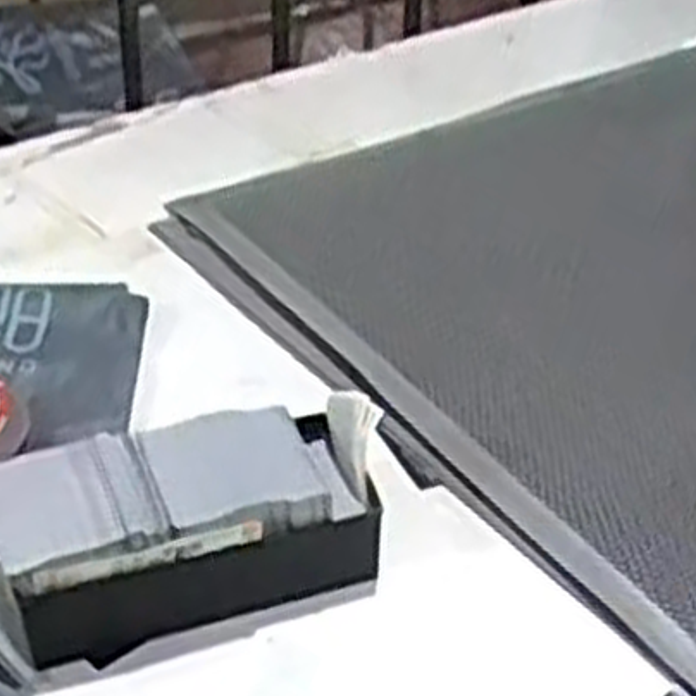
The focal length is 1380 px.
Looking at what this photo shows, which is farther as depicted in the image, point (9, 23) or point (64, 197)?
point (9, 23)

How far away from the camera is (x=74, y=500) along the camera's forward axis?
0.797 meters

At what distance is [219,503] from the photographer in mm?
813

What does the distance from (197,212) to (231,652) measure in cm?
47.5

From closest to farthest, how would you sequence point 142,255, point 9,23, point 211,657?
point 211,657, point 142,255, point 9,23

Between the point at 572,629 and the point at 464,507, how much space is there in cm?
12.1

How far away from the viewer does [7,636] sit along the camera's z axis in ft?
2.625

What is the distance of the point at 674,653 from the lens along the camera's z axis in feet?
2.566

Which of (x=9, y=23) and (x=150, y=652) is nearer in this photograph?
(x=150, y=652)

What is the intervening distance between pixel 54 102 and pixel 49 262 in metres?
1.100

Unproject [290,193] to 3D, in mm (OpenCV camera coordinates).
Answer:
(-48, -131, 1219)

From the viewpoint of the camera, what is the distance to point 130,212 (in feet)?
3.888

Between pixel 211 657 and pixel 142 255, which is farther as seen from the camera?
pixel 142 255

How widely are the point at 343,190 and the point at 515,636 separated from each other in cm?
53.2

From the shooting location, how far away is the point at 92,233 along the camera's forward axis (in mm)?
1172

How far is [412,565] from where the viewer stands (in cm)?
85.8

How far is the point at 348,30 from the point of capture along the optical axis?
254.5 cm

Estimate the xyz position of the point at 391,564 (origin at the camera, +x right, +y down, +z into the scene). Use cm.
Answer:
(2.7, 13.5, 86.0)

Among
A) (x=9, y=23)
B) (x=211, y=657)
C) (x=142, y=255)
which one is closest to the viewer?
(x=211, y=657)

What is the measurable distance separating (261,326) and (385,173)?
0.252 meters

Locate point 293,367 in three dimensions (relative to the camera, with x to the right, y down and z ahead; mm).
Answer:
(-39, 15, 1027)

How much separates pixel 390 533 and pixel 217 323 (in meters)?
0.281

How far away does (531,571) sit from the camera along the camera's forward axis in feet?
2.808
